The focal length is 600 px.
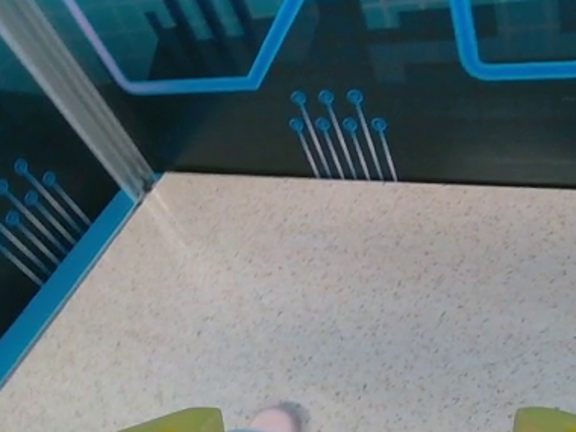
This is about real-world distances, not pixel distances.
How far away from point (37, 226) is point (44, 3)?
28.9cm

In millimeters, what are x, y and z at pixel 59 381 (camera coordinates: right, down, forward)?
(-255, 186, 700)

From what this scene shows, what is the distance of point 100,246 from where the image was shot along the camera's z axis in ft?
2.856

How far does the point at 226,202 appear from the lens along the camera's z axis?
0.819m

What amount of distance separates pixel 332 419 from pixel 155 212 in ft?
1.439

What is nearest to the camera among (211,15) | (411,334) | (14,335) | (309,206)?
(411,334)

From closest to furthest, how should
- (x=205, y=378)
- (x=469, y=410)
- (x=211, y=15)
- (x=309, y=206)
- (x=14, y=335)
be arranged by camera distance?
(x=469, y=410) → (x=205, y=378) → (x=211, y=15) → (x=309, y=206) → (x=14, y=335)

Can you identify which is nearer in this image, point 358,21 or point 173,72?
point 358,21

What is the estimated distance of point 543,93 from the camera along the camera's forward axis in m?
0.550

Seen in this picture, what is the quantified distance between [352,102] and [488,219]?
20.0 cm

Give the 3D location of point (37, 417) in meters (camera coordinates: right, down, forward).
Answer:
(-0.270, 0.219, 0.674)

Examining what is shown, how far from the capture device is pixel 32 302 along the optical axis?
2.733 feet

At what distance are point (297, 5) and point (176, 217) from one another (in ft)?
1.163

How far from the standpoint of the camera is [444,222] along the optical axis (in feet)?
2.131

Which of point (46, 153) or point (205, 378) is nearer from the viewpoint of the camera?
point (205, 378)

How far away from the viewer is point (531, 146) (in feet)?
1.969

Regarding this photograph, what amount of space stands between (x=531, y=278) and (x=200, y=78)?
1.496ft

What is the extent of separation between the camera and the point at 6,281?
2.661ft

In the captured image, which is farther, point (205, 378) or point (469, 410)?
point (205, 378)

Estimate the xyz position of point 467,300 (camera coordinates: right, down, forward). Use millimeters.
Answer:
(177, 84, 568)

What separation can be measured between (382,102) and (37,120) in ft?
1.551

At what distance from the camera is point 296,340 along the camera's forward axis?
0.614 m

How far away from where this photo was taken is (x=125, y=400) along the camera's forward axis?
64.4 centimetres
